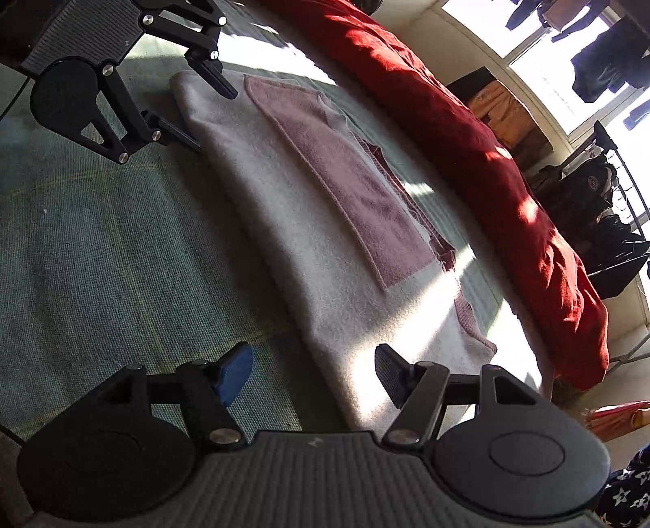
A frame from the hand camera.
Find the depth of the sweater seen at (284, 227). Give it in cm. Tell me briefly.
Answer: About 22.7 centimeters from the camera.
How far would I have to move to get from the spot at (157, 54) to the sweater seen at (284, 227) in a straight line? Give it in cm. Tell me briefly.
Answer: The distance is about 31.5 centimeters.
Depth of the spot at (137, 66) from the viewer? Give it in cm. Tell me briefly.
Answer: 24.3 centimeters or so.
how far the spot at (206, 394) from the spot at (161, 143)
Give it in cm. Tell me briefly.
Answer: My estimate is 21.2 centimeters.
